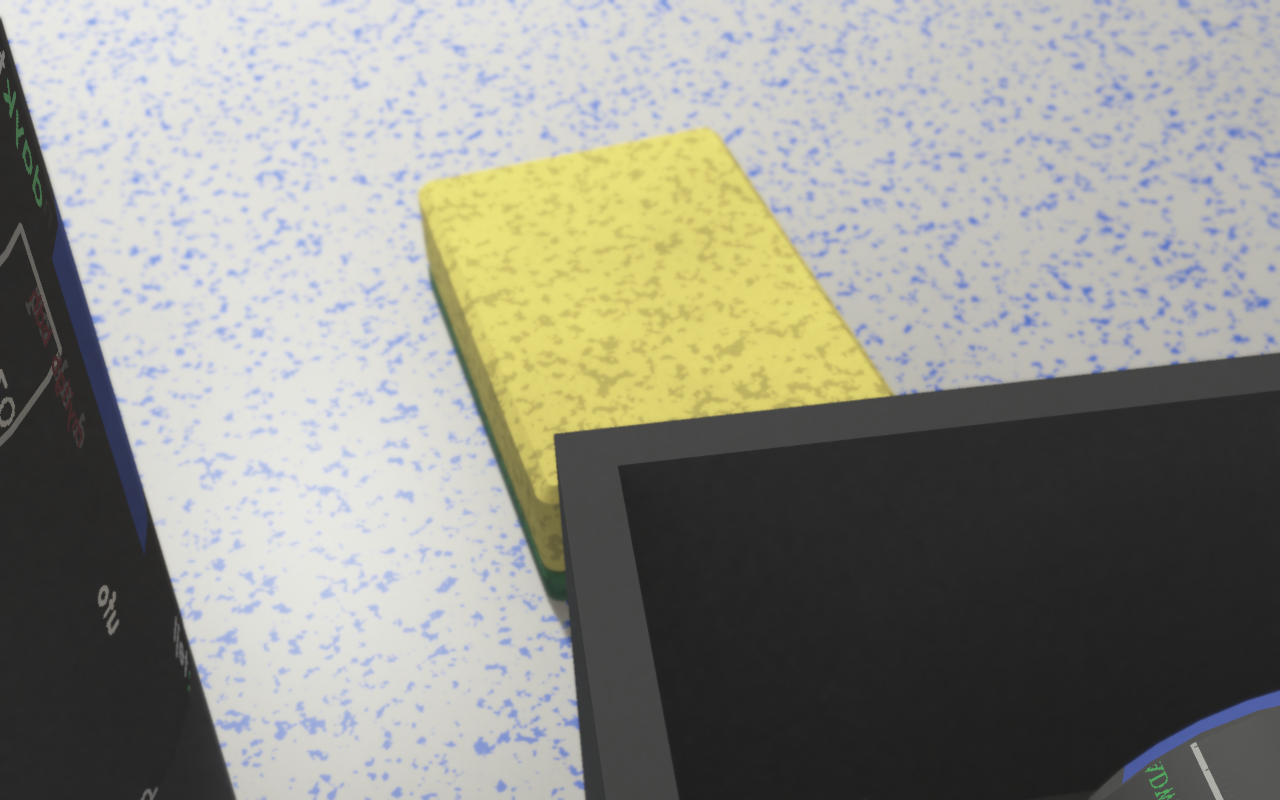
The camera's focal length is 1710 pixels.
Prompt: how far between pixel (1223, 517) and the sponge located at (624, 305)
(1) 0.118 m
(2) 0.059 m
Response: 1

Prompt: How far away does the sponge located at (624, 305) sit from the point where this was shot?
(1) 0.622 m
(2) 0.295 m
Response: 2

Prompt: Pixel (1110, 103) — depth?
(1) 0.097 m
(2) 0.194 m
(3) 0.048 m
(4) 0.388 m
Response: 4

